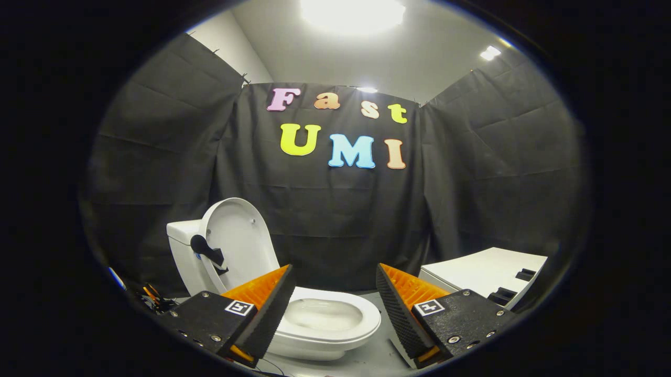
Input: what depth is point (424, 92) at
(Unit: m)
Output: Point (424, 92) sits about 1.820 metres away.
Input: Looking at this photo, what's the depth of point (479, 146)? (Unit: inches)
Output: About 27.9 inches.
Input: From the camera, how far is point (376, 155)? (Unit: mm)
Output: Approximately 1338 millimetres.
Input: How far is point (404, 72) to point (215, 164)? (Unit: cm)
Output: Straight line: 258.6 centimetres.
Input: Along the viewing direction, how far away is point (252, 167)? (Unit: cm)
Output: It's 118.5 centimetres away.
